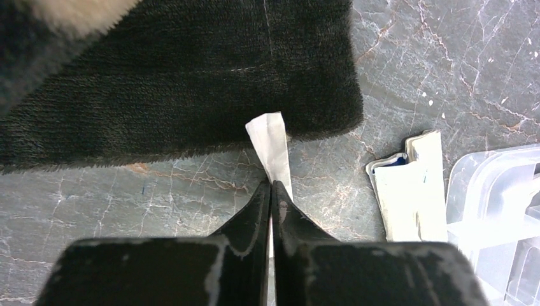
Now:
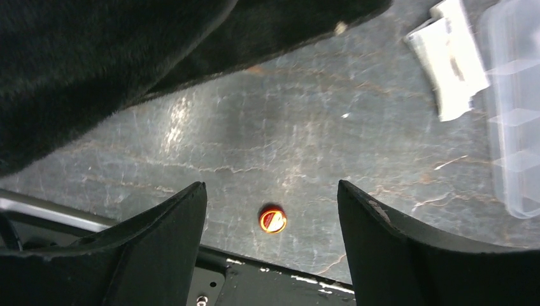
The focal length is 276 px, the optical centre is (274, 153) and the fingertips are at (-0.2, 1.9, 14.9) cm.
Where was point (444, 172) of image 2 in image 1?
out of view
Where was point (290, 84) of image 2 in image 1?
[189, 196]
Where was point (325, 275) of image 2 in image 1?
out of view
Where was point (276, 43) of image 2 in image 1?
[177, 138]
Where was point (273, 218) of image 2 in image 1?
out of view
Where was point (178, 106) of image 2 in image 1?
out of view
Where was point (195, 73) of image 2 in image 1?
[13, 155]
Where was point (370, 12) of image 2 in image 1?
[331, 130]
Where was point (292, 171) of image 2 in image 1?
out of view
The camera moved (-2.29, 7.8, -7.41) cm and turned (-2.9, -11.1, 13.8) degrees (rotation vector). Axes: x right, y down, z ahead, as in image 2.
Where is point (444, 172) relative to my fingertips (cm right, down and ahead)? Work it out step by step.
Same point in image 1: out of view, so can't triangulate
Estimated depth ~ 26.6 cm
Right of the camera ~ 16.6 cm
Down from the camera ~ 1.8 cm
Offset = (right, down, depth) - fingertips = (16.6, 1.8, 26.6) - (-0.2, 1.9, 14.9) = (16.8, -0.1, 11.7) cm
Would the fingertips close on that exact spot? no
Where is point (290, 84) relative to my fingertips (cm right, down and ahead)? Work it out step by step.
Same point in image 1: (189, 196)
Lens distortion: small
Without the rotation = (189, 196) rotated by (2.9, 11.1, -13.8) degrees = (255, 193)
Parallax in y = 193 - 84 = 109 px
Pixels from centre = 193 - 153 = 40 px
Depth = (focal length * move down - pixels from centre * move ahead) / parallax = (276 * 7.8 - 40 * (-7.41)) / 109 = (2152.8 - (-296.4)) / 109 = 2449.2 / 109 = 22.5 cm
Right of the camera = (x - centre x) * depth / focal length = (290 - 274) * 22.5 / 276 = 1.3 cm
Down from the camera = (y - centre y) * depth / focal length = (84 - 153) * 22.5 / 276 = -5.6 cm
Offset = (right, down, depth) - fingertips = (1.3, -5.6, 22.5) - (-0.2, 1.9, 14.9) = (1.5, -7.5, 7.6) cm
Would the fingertips close on that exact spot? no
